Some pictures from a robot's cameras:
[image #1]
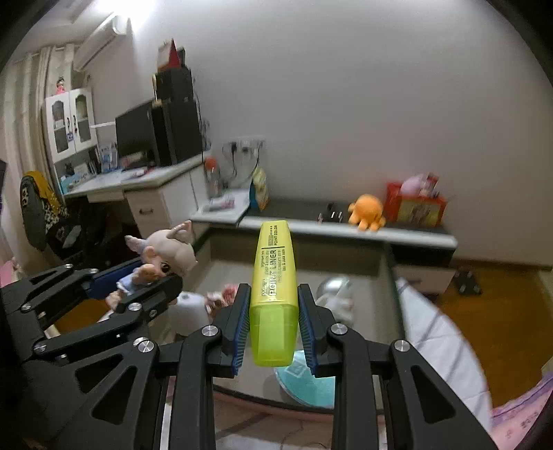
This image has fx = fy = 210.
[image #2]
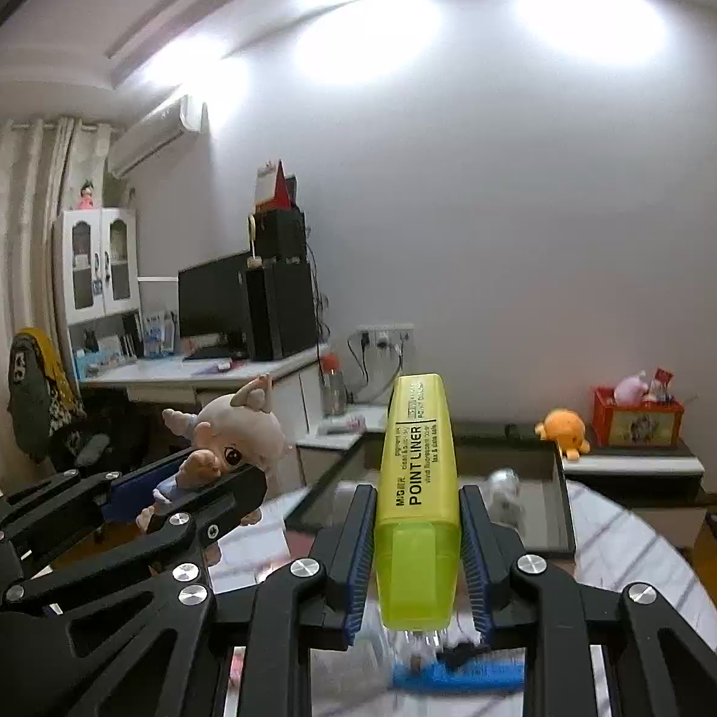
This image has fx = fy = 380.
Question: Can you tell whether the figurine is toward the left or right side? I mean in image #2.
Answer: left

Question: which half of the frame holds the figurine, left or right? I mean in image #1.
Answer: right

